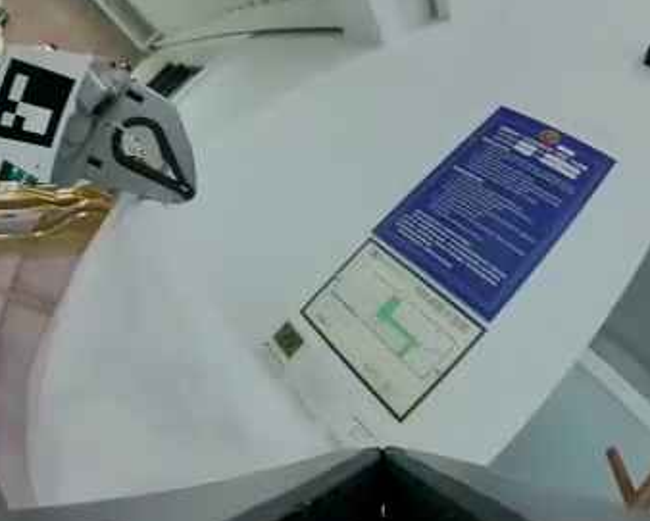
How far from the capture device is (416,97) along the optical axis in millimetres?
744

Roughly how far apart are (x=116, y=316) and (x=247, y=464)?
0.79 meters

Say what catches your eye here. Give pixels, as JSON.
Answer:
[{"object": "wooden hangers", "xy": [0, 204]}]

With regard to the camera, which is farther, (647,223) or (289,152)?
(289,152)

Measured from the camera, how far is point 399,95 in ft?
2.57

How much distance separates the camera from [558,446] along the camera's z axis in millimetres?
489

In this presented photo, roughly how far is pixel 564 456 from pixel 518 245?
58.6cm

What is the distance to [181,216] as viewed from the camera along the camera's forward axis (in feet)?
3.33

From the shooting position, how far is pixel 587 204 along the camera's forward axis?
40.5cm

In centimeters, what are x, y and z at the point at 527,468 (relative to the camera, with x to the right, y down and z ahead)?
(49.9, 52.4, 50.4)

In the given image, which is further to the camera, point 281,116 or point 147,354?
point 281,116

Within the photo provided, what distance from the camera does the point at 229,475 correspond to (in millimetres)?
520

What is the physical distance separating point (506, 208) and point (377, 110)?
0.49 meters

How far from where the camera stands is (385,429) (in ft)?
1.35

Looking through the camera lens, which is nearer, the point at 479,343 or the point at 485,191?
the point at 479,343

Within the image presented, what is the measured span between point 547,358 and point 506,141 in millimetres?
463

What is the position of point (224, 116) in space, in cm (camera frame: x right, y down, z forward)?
(-46.0, -64.2, 126.7)

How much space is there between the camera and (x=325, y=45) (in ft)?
3.91
